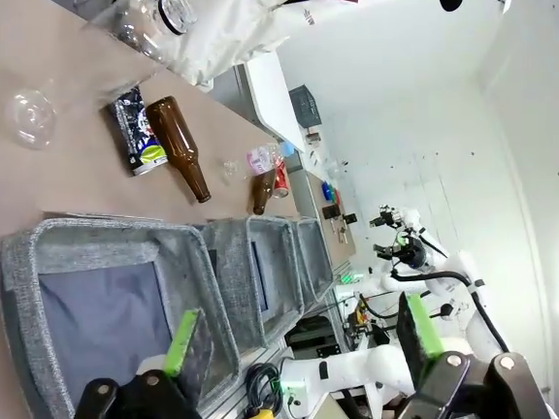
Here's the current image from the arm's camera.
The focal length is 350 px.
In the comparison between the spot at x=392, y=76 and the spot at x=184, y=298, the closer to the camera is the spot at x=184, y=298.
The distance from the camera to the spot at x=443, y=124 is 323.8 cm.
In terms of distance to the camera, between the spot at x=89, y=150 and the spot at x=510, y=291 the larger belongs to the spot at x=510, y=291.
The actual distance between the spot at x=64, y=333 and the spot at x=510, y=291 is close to 382.8 cm.
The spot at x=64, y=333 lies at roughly 29.5 cm from the camera.
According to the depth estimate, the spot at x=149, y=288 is 44.7 cm from the camera.
